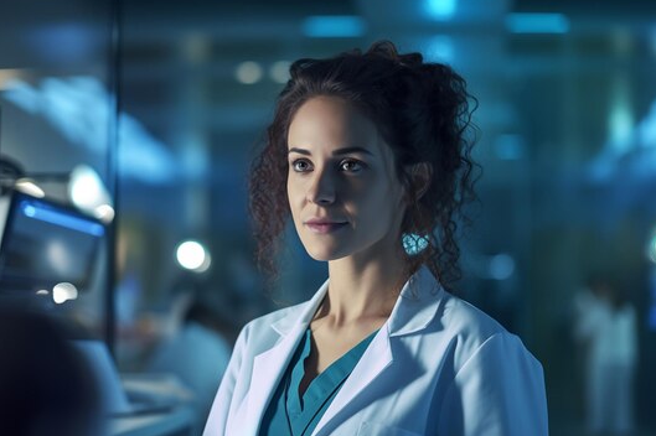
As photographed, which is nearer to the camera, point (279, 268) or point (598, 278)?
point (279, 268)

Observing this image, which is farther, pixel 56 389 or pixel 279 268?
pixel 279 268

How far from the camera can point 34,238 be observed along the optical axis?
2893mm

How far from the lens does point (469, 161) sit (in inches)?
76.5

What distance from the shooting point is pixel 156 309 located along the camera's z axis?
40.9ft

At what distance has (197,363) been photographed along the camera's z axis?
501cm

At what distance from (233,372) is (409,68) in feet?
2.27

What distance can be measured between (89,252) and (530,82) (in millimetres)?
8170

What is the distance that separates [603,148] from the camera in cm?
1164

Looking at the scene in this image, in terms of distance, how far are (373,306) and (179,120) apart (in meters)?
10.8

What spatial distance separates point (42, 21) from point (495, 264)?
7.99 meters

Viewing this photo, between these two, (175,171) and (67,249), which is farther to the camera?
(175,171)

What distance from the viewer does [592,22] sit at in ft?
33.5

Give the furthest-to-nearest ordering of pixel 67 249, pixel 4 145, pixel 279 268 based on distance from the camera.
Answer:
pixel 4 145 → pixel 67 249 → pixel 279 268

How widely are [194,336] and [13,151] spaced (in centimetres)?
149

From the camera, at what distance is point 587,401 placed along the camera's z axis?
35.1 feet

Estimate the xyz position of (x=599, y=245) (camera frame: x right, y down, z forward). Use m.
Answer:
(3.11, 0.32, 11.13)

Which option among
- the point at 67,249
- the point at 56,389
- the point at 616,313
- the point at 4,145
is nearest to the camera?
the point at 56,389

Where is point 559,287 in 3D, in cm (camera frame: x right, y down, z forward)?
(260, 78, 1088)

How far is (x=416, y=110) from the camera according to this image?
72.5 inches

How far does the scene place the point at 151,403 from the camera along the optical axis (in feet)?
11.5

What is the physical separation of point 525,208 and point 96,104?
20.6 ft

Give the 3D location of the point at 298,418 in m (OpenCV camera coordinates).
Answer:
(-0.05, 0.36, 1.72)
